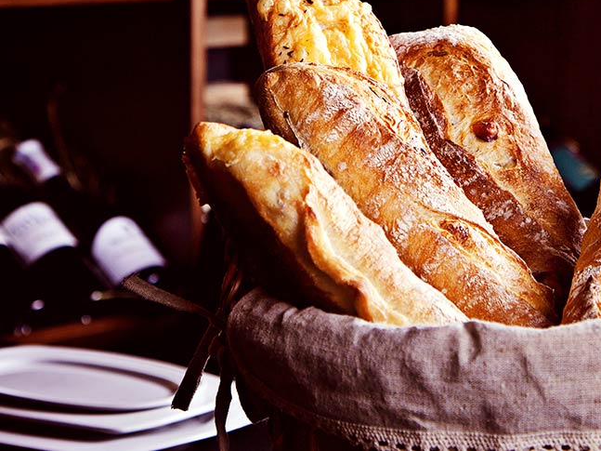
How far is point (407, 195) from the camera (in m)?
1.464
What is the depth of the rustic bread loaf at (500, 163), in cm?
163.0
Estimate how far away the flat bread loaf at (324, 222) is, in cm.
138.8
